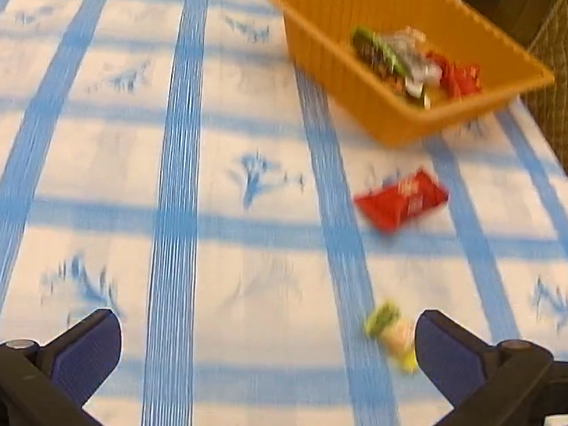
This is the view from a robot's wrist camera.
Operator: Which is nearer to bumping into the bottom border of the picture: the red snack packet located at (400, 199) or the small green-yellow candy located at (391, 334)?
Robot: The small green-yellow candy
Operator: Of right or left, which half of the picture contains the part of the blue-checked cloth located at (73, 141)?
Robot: Left
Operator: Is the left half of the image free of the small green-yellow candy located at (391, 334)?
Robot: Yes
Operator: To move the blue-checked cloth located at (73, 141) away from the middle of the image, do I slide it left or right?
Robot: Left
